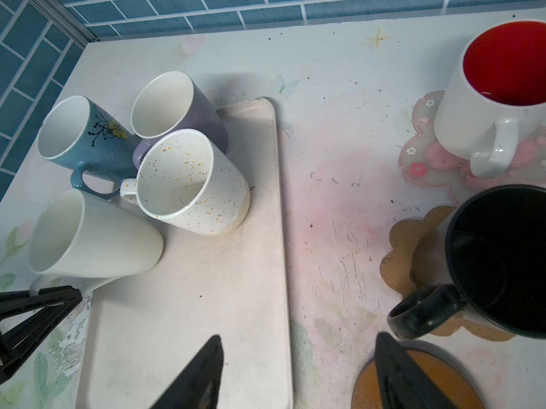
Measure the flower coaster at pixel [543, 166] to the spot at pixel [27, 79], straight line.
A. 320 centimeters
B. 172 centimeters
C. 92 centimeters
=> C. 92 centimeters
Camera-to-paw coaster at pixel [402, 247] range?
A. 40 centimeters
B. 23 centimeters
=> B. 23 centimeters
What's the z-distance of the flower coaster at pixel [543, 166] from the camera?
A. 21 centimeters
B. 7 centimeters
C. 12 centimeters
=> A. 21 centimeters
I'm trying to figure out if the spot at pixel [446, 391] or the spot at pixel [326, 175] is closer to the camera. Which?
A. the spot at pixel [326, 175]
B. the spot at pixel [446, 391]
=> B. the spot at pixel [446, 391]
